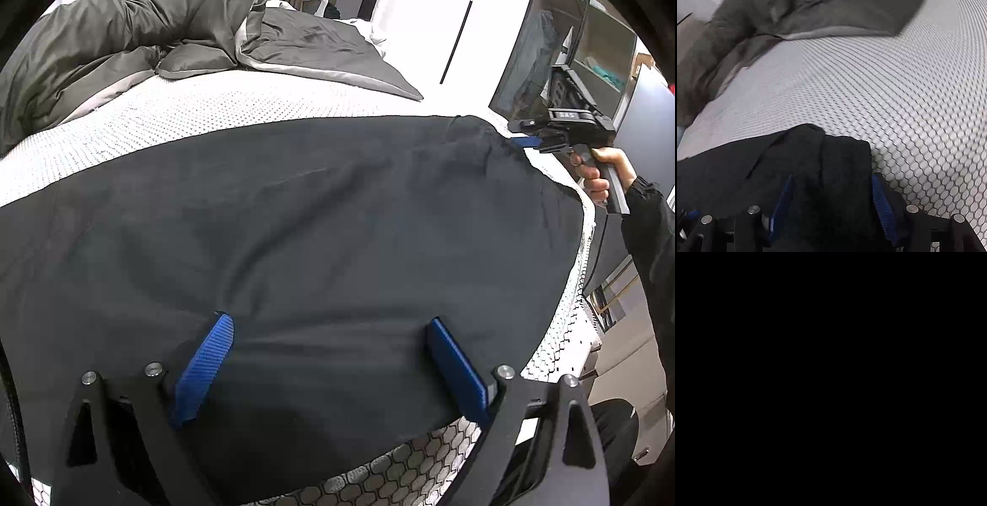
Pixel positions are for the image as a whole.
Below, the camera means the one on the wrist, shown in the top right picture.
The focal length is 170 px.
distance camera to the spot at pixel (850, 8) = 33 cm
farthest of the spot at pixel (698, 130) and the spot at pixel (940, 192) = the spot at pixel (698, 130)
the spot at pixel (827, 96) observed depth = 28 cm
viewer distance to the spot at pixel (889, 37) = 28 cm
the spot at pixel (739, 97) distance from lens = 46 cm
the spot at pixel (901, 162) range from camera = 17 cm
